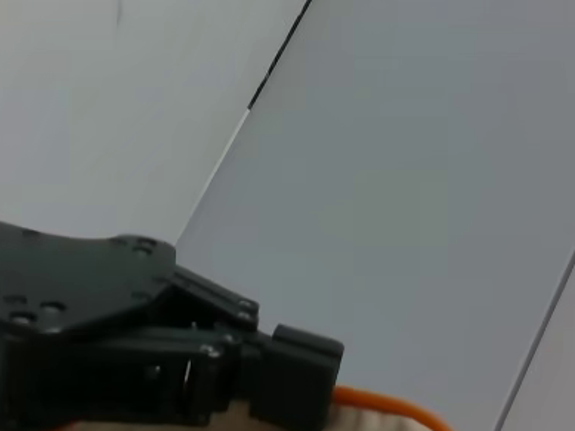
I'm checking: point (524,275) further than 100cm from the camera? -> no
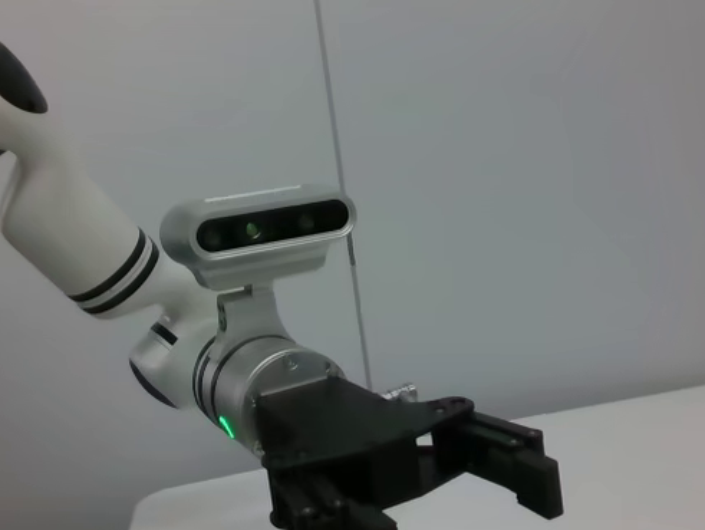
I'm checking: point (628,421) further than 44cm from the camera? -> yes
